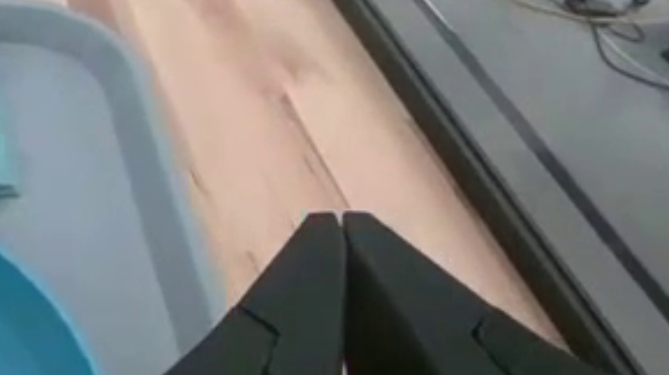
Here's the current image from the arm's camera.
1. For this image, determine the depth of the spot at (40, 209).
0.367 m
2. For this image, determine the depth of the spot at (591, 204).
2.260 m
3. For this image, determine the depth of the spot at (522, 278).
0.488 m
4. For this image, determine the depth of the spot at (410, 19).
2.580 m
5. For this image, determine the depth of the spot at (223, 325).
0.072 m
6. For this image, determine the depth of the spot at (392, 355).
0.078 m
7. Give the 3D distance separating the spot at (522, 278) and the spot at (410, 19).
2.191 m
